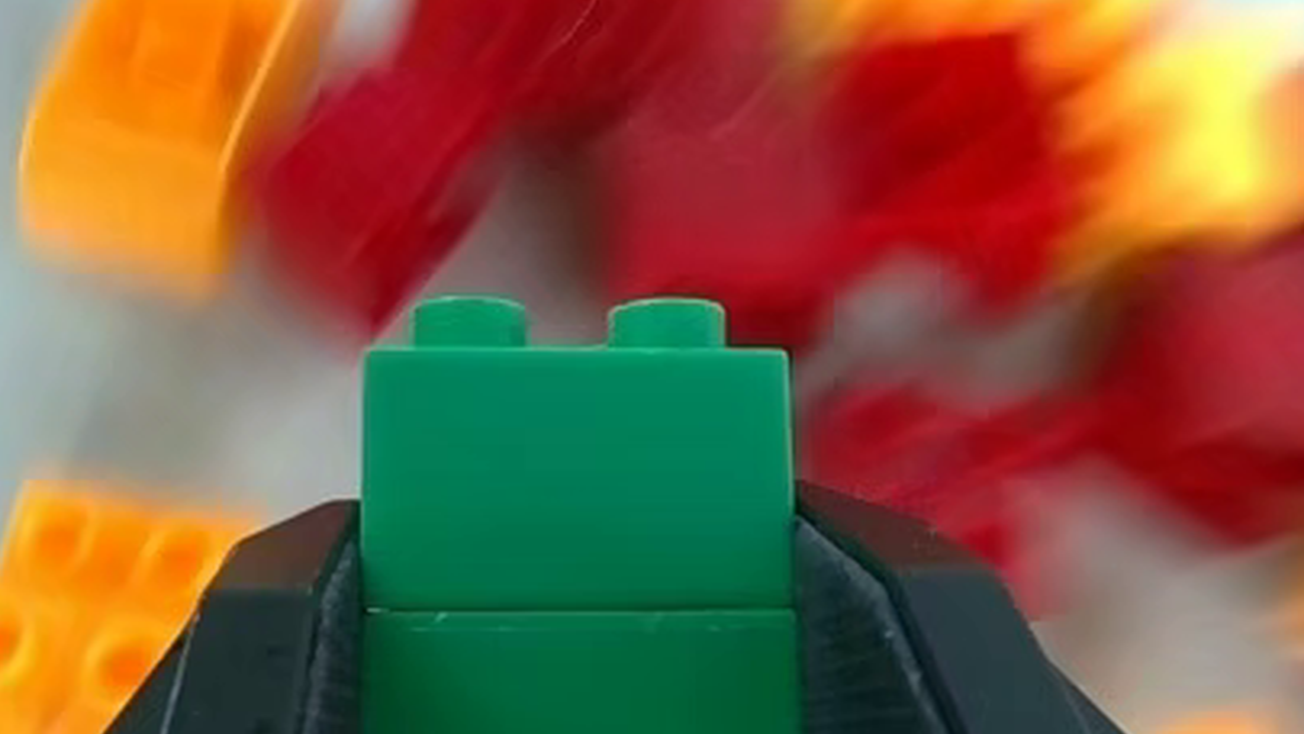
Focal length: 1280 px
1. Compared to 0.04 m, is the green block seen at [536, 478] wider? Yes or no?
no
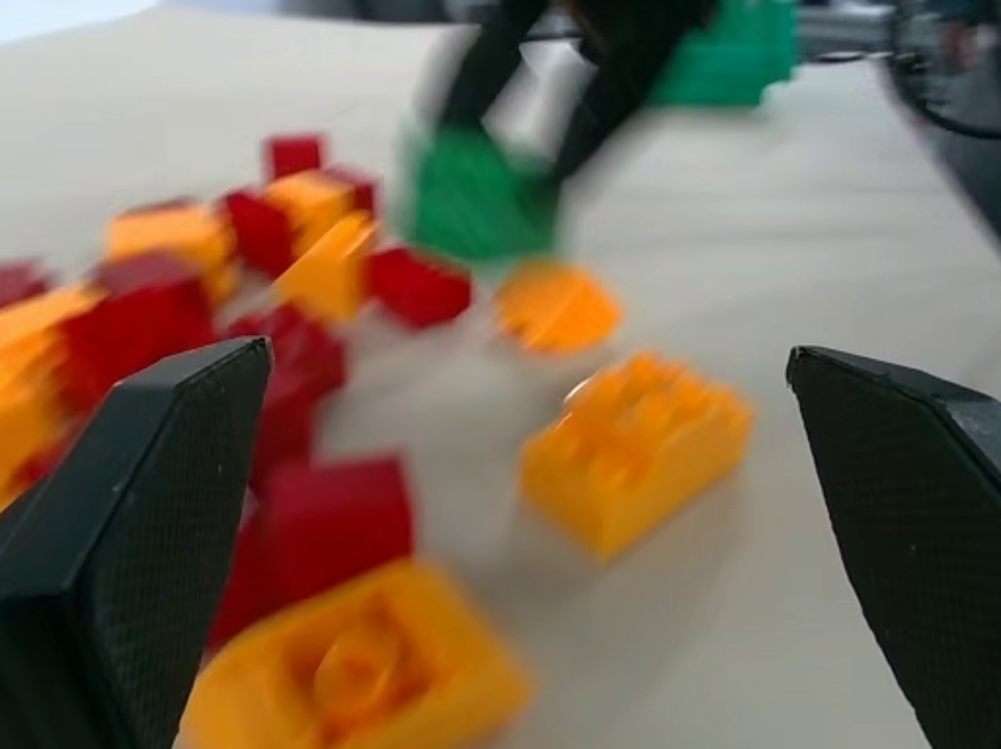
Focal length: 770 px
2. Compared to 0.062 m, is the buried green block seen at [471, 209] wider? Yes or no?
no
